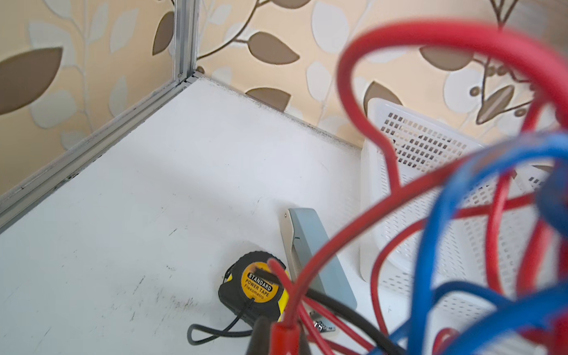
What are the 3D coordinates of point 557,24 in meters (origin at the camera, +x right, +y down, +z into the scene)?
(0.408, -0.213, 0.418)

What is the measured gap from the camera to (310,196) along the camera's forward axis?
0.451m

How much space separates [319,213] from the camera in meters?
0.432

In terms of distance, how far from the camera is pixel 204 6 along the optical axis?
544 millimetres

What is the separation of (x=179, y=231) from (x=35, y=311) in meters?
0.145

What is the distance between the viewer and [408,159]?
22.42 inches

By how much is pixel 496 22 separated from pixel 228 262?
0.524 metres

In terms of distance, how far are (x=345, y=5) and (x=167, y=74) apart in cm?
38.5

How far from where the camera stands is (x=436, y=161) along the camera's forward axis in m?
0.562

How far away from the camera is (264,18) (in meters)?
0.525

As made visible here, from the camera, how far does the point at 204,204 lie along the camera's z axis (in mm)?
377

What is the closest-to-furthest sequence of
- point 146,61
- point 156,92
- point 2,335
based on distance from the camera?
point 2,335, point 146,61, point 156,92

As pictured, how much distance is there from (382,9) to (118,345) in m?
0.560

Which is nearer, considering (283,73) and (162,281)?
(162,281)

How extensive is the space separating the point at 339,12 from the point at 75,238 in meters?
0.503

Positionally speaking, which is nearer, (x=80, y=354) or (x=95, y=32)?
(x=80, y=354)

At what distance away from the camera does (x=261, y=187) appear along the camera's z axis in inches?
16.98

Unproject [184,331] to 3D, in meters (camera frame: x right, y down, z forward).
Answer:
(-0.100, 0.144, 0.272)

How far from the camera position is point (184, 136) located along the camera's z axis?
1.485 feet

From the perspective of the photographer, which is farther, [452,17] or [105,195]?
[452,17]

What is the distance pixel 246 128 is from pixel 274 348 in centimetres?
46.8

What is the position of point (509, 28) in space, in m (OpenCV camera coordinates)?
(0.352, -0.218, 0.436)

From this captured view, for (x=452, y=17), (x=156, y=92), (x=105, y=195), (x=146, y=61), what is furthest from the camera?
(x=156, y=92)
